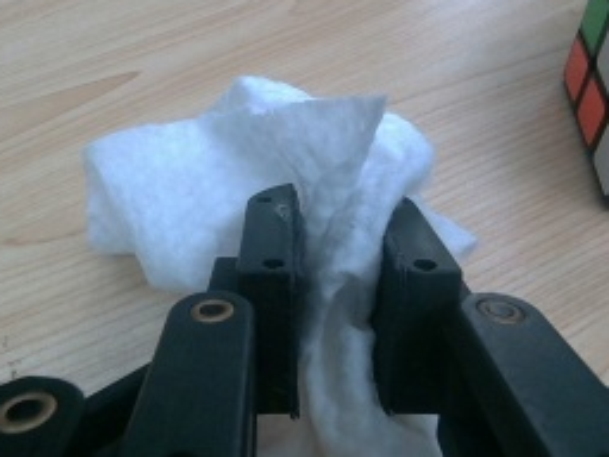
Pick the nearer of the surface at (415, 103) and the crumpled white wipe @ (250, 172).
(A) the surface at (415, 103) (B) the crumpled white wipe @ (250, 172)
B
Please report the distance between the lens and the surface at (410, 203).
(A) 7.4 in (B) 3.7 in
B
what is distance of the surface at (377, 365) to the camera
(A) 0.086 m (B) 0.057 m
A
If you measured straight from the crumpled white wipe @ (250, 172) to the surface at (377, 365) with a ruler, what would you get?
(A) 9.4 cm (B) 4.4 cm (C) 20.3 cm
B
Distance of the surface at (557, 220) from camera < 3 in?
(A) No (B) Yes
A
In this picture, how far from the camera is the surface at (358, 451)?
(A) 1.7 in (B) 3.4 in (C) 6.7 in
B
